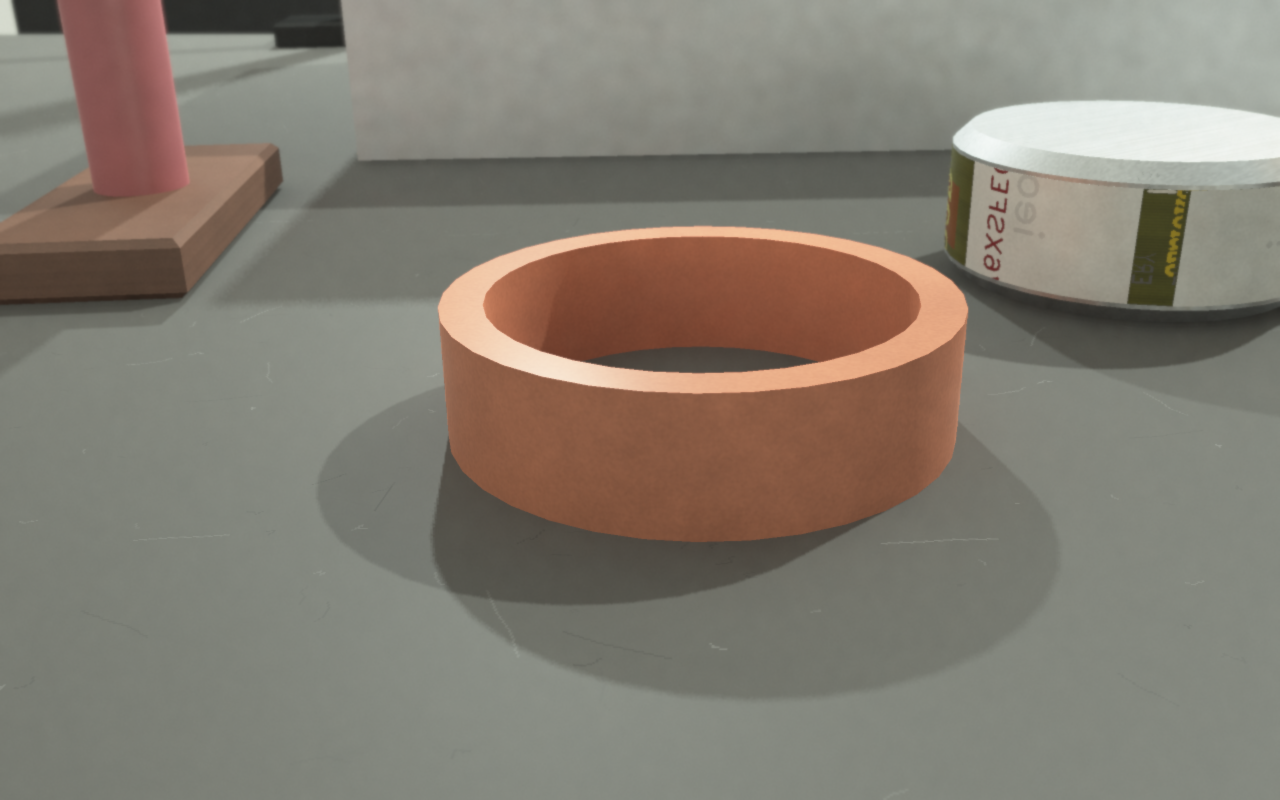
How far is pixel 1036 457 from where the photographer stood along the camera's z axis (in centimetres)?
20.8

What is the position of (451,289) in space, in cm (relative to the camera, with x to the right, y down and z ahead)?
(-3.4, -2.0, 22.0)

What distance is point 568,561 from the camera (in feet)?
0.58

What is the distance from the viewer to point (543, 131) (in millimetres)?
436

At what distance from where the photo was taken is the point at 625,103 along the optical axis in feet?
1.42

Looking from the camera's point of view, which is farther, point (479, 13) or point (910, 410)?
point (479, 13)

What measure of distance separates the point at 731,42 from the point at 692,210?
0.09 metres

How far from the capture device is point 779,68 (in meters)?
0.43

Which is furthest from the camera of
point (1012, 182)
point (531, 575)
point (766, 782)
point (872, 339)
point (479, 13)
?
point (479, 13)

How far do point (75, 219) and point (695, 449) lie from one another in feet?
0.68

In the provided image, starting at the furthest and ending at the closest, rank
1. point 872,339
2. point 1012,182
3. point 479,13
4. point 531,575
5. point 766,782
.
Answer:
point 479,13 → point 1012,182 → point 872,339 → point 531,575 → point 766,782

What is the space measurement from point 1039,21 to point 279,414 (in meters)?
0.31

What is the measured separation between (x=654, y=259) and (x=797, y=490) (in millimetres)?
84

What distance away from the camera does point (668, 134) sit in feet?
1.43

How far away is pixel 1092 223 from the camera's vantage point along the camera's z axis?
10.23 inches

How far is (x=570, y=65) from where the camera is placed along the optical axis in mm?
427

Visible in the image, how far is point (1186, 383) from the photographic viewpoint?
0.776ft

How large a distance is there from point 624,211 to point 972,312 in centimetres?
12.6

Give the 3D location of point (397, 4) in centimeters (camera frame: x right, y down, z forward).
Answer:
(-8.3, -13.5, 41.8)

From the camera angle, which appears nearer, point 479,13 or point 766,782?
point 766,782

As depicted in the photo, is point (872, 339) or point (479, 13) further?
point (479, 13)

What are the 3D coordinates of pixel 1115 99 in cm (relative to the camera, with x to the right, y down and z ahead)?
(16.8, -10.6, 43.4)

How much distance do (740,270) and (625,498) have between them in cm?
8.4
